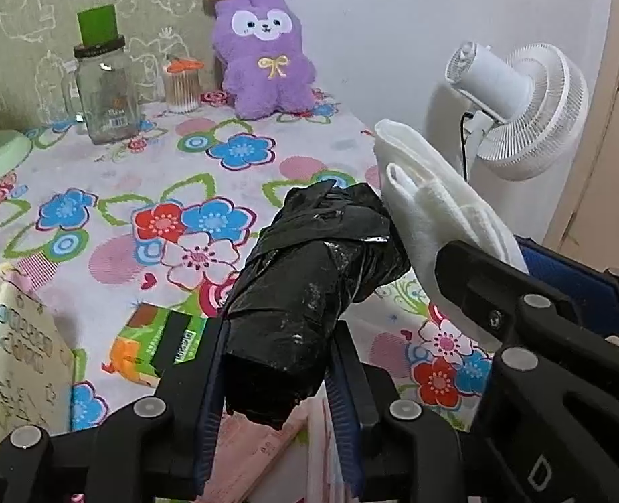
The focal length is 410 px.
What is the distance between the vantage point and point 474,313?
0.108 meters

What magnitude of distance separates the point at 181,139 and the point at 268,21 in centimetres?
21.9

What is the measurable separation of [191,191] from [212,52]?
13.12 inches

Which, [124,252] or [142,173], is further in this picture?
[142,173]

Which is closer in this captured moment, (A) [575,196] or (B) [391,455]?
(B) [391,455]

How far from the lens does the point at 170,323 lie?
0.263m

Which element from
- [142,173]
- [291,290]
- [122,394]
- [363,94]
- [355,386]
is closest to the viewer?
[355,386]

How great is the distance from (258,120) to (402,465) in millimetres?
543

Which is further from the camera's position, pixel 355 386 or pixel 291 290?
pixel 291 290

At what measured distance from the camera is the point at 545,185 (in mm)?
1164

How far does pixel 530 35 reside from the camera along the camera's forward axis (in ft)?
2.635

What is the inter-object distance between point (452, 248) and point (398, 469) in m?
0.072

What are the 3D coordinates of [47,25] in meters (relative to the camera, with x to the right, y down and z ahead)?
(-0.403, -0.349, 0.475)

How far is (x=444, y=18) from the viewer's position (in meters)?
0.711

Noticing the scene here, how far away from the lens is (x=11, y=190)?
421mm

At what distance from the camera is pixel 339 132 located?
0.530m

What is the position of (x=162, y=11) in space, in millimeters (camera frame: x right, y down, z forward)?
(-226, -377, 540)

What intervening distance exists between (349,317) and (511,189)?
1.043 meters

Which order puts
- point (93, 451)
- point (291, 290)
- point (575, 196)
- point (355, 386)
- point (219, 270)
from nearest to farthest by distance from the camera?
point (93, 451), point (355, 386), point (291, 290), point (219, 270), point (575, 196)

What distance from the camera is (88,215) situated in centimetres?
38.5

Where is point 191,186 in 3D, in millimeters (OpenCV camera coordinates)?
(-127, -69, 426)

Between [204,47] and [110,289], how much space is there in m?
0.472

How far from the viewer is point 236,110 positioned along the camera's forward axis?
554 mm
